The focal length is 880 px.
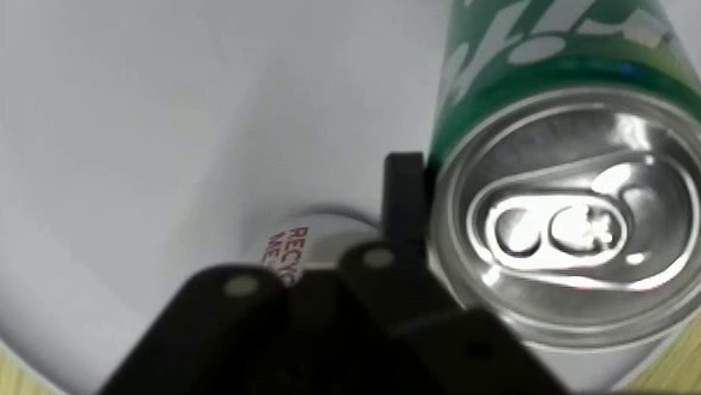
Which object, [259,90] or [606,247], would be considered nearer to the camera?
[606,247]

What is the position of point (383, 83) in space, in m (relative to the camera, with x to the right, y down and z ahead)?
(0.010, -0.035, 0.265)

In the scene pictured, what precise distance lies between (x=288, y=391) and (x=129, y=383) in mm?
24

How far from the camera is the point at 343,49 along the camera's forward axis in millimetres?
261

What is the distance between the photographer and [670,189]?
14.4cm

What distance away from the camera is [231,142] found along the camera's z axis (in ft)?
0.91

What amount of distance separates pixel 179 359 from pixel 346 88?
0.560ft

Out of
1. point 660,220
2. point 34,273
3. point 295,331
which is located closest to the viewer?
point 295,331

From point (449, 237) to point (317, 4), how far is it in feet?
0.40

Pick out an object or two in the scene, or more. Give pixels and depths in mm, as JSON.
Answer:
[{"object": "green can", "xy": [561, 19], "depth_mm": 161}]

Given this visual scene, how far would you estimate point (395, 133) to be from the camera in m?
0.27

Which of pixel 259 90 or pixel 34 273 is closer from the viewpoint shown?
pixel 259 90

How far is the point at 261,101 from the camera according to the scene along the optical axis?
0.27m

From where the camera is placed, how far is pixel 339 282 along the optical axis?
0.401ft

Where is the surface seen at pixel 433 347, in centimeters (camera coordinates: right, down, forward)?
(0.9, 1.6, 9.4)

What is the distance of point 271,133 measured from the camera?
0.28 m

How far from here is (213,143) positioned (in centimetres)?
27.9
